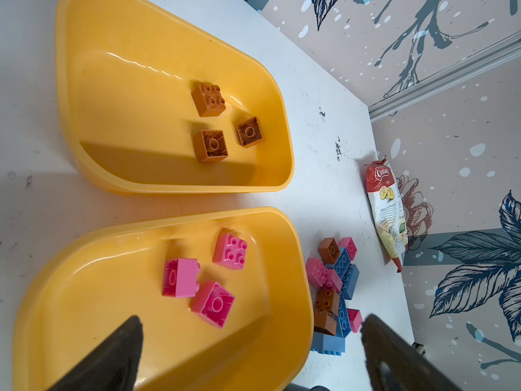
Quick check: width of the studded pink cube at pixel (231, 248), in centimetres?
3.7 centimetres
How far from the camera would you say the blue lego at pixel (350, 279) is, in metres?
0.411 metres
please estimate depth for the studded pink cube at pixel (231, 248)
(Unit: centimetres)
26.0 centimetres
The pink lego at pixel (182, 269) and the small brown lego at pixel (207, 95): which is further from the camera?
the small brown lego
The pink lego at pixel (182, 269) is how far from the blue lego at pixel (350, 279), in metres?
0.329 metres
